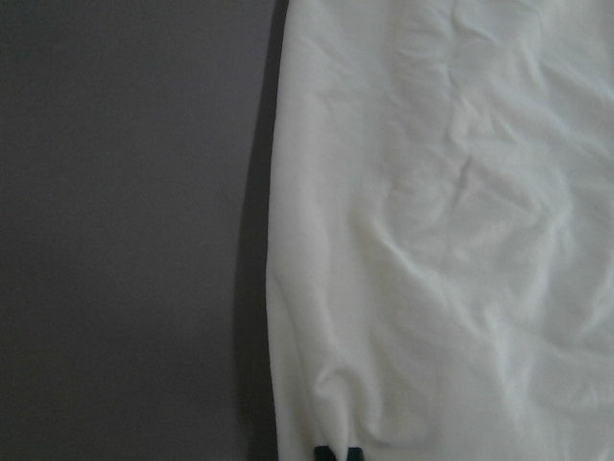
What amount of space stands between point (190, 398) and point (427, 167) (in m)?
0.13

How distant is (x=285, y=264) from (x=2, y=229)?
0.10 metres

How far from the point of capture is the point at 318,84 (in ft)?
0.61

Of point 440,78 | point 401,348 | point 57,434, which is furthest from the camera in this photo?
point 440,78

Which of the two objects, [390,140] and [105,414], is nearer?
[105,414]

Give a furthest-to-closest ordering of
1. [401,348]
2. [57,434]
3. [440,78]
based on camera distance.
[440,78], [401,348], [57,434]

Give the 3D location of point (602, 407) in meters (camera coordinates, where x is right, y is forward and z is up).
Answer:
(0.140, 0.210, -0.083)

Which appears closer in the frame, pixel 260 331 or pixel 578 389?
pixel 260 331

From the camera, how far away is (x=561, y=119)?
0.720 feet

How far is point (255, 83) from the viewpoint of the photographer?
18.0cm

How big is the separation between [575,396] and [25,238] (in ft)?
0.78

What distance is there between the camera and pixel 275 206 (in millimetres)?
172

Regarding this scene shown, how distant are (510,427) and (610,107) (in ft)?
0.56

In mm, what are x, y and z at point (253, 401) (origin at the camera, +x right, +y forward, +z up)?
(-20, 165, -62)

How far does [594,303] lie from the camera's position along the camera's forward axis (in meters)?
0.22

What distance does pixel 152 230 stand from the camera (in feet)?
0.53

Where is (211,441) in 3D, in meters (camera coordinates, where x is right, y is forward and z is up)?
(-0.034, 0.159, -0.074)

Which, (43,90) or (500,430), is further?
(500,430)

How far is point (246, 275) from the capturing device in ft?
0.56

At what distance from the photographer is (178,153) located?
6.61 inches

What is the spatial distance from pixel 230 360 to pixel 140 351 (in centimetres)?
3.2

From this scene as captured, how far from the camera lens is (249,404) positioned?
0.540 feet

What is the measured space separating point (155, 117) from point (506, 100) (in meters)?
0.16
